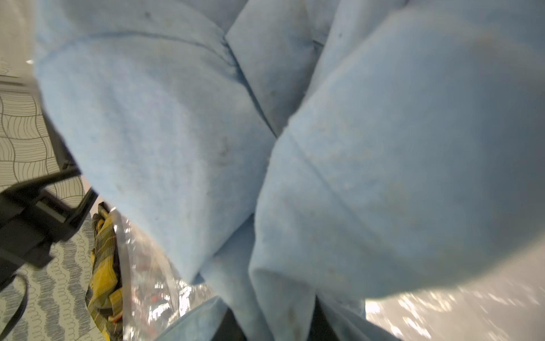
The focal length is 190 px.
**Question:** Which sits in front relative to the camera, point x=59, y=221 or point x=268, y=279?
**Answer:** Point x=268, y=279

**Question:** Which sits in front relative to the camera, point x=52, y=309 or point x=96, y=81?
**Answer:** Point x=96, y=81

**Question:** Which sits in front relative to the camera, point x=77, y=276 or point x=233, y=326?
**Answer:** Point x=233, y=326

**Question:** What's the distance from my viewpoint to point x=73, y=233? A rough figure will do.
**Answer:** ~20 cm

**Question:** Judging from the image, how far is point x=52, y=309 from point x=268, y=279? A rough figure will do.
**Answer:** ~84 cm

**Question:** What's the 3D distance point x=59, y=221 to point x=233, y=326? A rough figure will do.
**Answer:** ~24 cm

